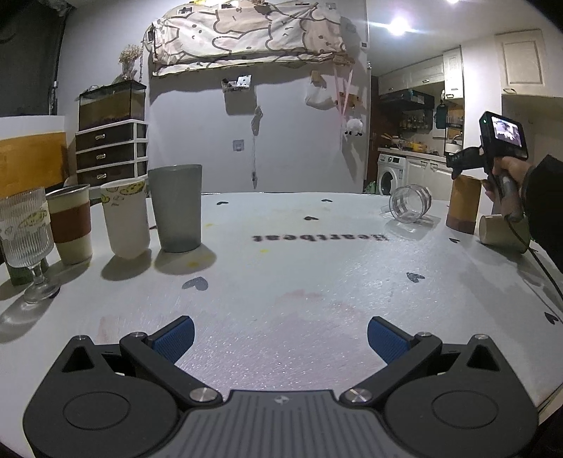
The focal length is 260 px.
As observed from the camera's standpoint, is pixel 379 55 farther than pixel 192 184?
Yes

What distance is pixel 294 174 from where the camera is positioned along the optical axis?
1260mm

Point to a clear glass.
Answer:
(410, 204)

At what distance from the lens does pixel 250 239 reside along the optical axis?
380 millimetres

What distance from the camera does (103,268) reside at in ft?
0.925

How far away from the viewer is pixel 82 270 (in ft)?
0.903

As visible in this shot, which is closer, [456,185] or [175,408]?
[175,408]

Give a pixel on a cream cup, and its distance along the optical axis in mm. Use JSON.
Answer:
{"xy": [501, 229], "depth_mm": 360}

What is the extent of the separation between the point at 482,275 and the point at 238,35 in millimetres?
1325

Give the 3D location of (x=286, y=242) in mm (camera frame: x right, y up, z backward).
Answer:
(7, 21, -375)

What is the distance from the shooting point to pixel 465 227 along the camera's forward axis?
45.5cm

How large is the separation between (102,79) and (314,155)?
1223mm

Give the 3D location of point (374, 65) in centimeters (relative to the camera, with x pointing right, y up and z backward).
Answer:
(109.3, 225.3, -233.0)

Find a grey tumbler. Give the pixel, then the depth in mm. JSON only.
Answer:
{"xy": [175, 208], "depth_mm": 310}

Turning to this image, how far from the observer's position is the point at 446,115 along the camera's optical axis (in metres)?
2.151

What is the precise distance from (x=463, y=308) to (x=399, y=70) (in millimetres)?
3258

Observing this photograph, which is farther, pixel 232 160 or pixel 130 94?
pixel 232 160

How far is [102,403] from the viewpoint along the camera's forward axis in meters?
0.047

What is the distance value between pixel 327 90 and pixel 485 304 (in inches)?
48.11

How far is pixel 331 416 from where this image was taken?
5.2 centimetres
